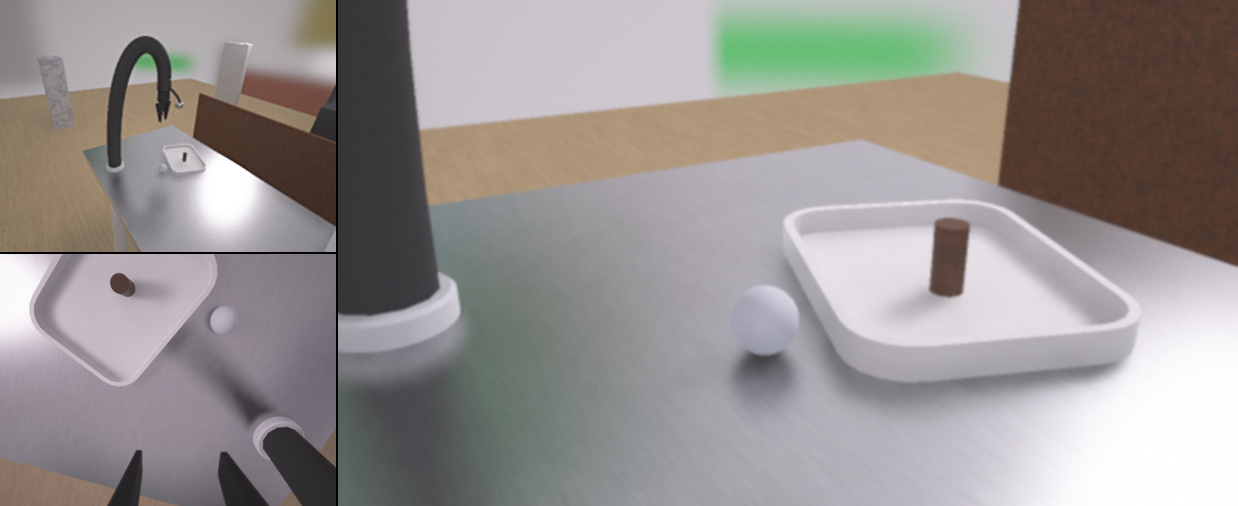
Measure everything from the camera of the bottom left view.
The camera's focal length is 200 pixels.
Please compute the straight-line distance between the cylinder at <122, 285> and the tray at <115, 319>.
7.3 centimeters
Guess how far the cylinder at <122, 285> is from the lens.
26.3 centimeters
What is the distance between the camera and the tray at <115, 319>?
32.6 centimeters
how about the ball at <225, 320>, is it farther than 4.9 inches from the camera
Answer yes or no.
yes
